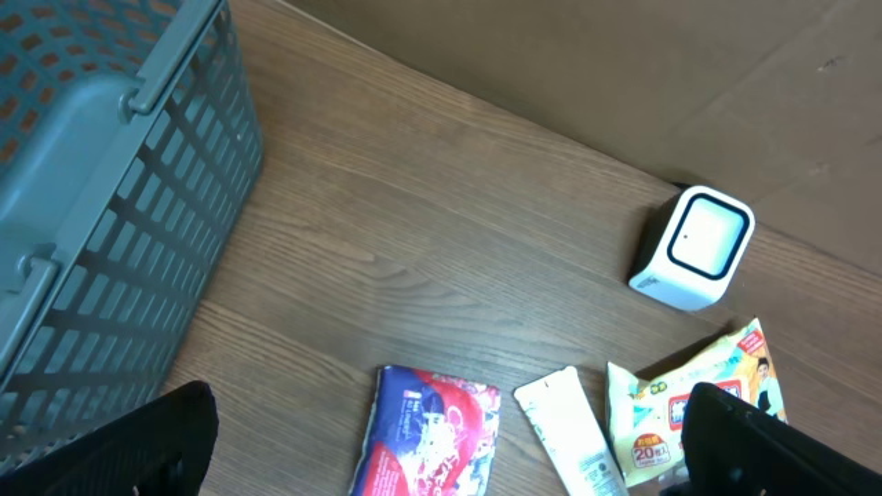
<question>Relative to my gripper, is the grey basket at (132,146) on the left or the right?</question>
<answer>left</answer>
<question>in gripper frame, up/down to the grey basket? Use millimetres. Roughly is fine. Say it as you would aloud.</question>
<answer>up: fourteen millimetres</answer>
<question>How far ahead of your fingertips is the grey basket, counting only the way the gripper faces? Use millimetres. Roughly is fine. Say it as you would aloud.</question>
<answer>one hundred seventy-nine millimetres</answer>
